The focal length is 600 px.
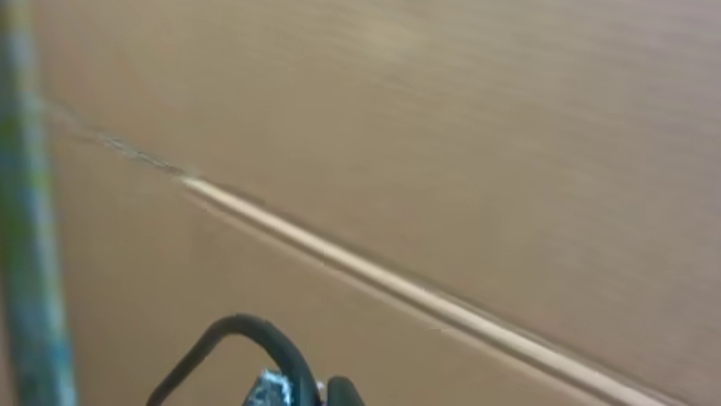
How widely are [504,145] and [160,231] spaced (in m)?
0.329

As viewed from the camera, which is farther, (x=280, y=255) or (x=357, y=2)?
(x=280, y=255)

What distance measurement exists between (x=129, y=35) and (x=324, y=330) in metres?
0.277

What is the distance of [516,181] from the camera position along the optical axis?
32.3 cm

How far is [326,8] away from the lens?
0.349 metres

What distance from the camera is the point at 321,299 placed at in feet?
1.427

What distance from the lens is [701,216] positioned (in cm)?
28.2

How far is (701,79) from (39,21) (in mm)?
518

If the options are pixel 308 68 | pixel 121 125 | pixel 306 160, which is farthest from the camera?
pixel 121 125

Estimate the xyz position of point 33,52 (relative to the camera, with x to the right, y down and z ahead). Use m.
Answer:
(-0.308, -0.142, 0.532)

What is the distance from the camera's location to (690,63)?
10.37 inches

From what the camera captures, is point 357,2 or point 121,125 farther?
point 121,125

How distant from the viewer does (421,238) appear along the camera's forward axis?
1.208 feet

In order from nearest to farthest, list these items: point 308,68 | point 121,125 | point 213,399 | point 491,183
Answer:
point 491,183, point 308,68, point 121,125, point 213,399

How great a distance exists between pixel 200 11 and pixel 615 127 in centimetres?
27.8

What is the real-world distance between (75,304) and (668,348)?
1.947 ft

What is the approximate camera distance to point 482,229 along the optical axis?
344 mm

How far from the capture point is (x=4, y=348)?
2.053ft

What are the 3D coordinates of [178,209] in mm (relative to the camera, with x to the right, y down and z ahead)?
(-155, 5, 493)

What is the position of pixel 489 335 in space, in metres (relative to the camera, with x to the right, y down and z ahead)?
(0.077, 0.080, 0.366)

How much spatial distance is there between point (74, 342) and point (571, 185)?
62.0 centimetres

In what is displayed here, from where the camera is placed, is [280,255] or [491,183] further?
[280,255]

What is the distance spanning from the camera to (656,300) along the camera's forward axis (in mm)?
306
